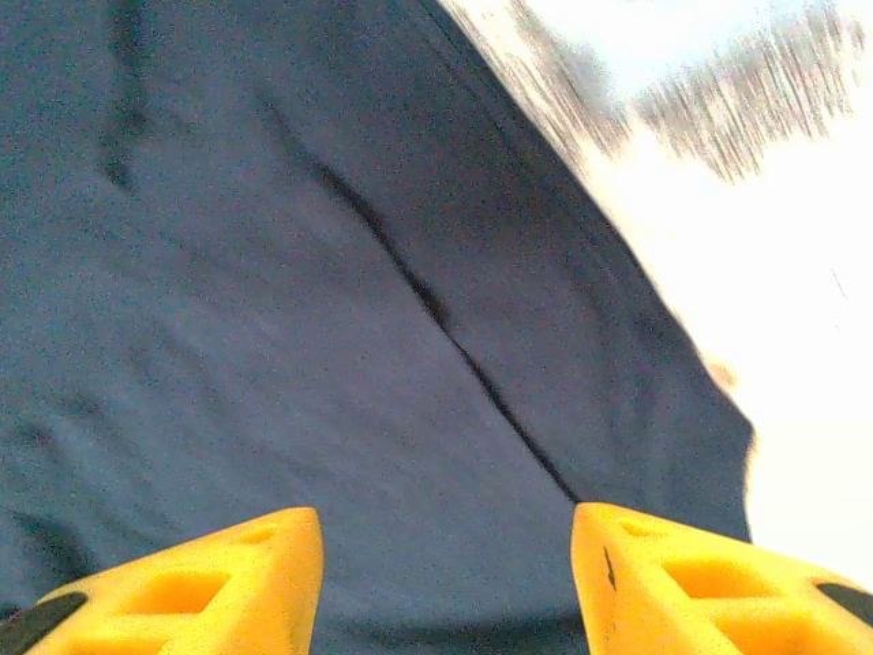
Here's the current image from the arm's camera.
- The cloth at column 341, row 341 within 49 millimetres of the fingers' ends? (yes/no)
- No.
